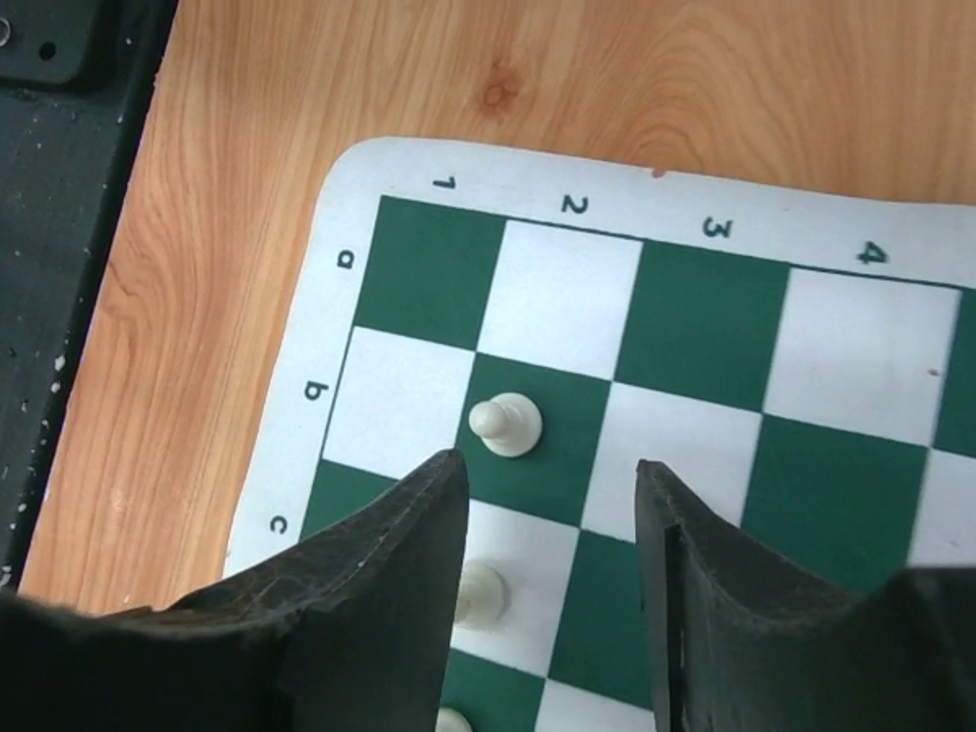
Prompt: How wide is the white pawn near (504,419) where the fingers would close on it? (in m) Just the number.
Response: 0.016

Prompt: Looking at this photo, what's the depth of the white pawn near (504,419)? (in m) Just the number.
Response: 0.166

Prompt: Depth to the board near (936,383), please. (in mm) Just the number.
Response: 158

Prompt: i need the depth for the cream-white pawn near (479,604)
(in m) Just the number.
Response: 0.172

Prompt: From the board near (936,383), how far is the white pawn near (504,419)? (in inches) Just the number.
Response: 3.9

